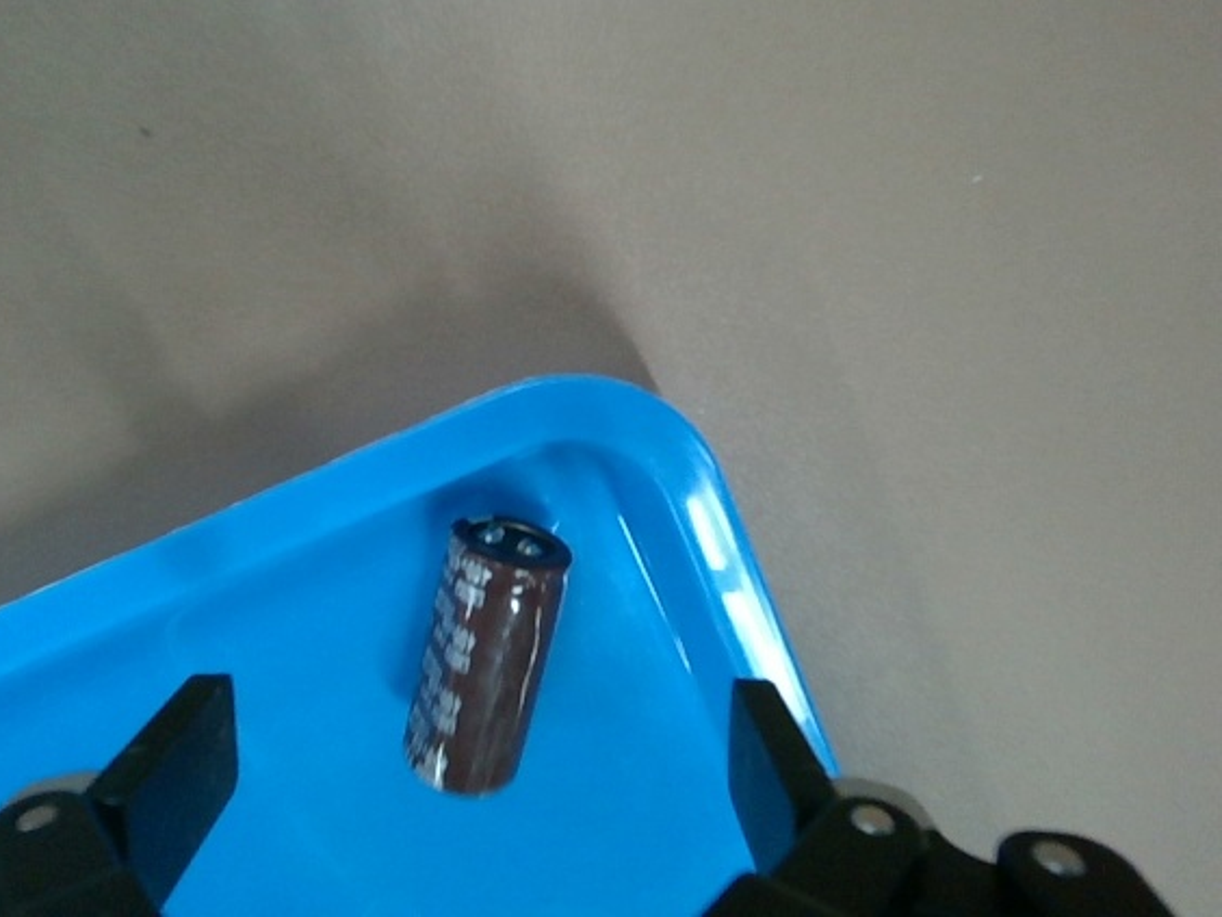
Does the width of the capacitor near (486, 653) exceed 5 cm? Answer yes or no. No.
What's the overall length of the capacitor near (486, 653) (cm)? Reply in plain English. At full length, the capacitor near (486, 653) measures close to 6.7 cm.
